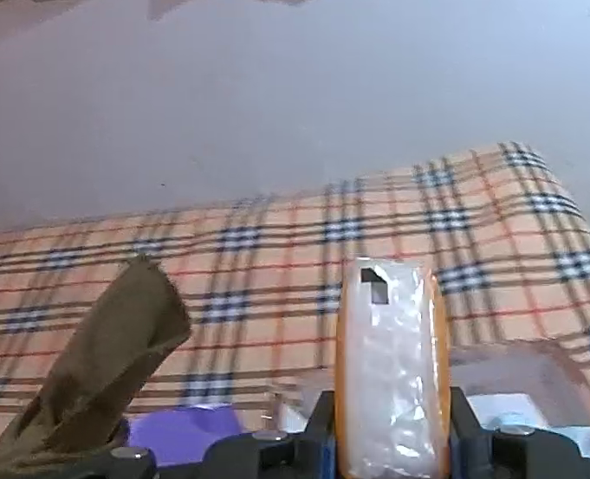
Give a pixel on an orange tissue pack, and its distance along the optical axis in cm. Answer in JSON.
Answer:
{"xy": [392, 378], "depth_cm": 11.4}

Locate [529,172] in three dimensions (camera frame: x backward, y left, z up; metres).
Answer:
(-0.628, -0.238, 0.069)

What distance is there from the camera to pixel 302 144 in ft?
3.631

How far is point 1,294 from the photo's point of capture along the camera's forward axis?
23.70 inches

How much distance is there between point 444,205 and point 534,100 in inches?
20.55

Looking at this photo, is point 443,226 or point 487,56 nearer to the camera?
point 443,226

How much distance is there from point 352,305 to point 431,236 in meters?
0.455

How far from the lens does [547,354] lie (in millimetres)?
389

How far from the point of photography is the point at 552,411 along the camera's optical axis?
0.364 meters

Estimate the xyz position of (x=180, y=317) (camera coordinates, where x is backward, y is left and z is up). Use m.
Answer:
(-0.199, 0.036, -0.024)

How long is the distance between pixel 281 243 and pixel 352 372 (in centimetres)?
48.3

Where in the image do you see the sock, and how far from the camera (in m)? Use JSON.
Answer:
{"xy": [103, 372], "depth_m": 0.184}

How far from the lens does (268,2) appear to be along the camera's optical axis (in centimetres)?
99.2

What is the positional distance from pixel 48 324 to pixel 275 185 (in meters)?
0.655

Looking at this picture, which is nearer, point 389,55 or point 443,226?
point 443,226

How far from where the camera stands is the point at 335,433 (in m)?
0.111

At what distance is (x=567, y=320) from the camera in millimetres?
438

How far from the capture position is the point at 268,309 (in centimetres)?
51.8

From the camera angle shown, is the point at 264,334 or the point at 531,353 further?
the point at 264,334
